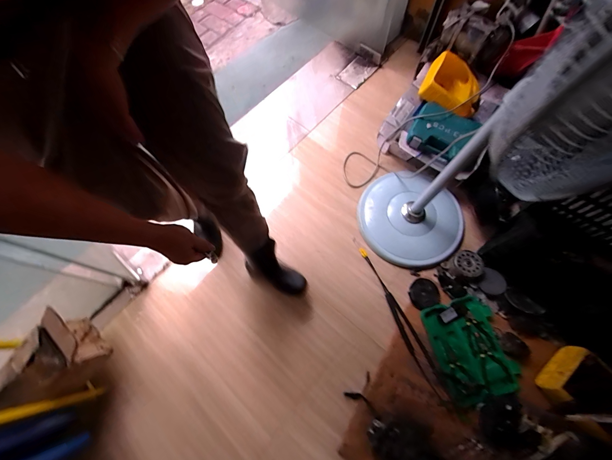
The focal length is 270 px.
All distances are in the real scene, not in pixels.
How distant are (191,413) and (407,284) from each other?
0.85m

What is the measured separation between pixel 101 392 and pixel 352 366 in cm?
82.2

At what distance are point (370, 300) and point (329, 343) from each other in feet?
0.68

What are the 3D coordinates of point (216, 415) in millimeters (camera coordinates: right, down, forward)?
(-285, 593, 877)

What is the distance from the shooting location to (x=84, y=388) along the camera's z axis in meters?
0.86

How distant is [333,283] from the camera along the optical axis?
1.02 metres

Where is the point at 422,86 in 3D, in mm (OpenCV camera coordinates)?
(439, -541, 1034)

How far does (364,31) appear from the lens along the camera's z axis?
4.228ft

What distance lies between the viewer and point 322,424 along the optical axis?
2.810 ft

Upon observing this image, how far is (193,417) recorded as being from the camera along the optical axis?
88.1 centimetres

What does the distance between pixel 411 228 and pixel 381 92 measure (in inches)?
27.02

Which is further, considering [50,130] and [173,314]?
[173,314]

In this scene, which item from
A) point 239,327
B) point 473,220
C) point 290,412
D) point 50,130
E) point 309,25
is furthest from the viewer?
point 309,25

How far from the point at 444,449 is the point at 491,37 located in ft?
4.31

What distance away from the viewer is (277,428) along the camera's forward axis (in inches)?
33.81

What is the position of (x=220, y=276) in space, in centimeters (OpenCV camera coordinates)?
(-31.9, 17.3, 102.7)

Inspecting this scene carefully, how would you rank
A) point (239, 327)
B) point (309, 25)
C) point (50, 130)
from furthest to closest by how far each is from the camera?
point (309, 25) → point (239, 327) → point (50, 130)

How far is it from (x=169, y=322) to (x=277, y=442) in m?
0.54

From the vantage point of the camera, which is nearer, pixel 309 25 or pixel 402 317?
pixel 402 317

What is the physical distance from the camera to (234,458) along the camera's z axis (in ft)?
2.73

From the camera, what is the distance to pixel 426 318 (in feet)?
3.09

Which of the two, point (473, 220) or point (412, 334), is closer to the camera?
point (412, 334)

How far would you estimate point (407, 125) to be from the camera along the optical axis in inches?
41.67
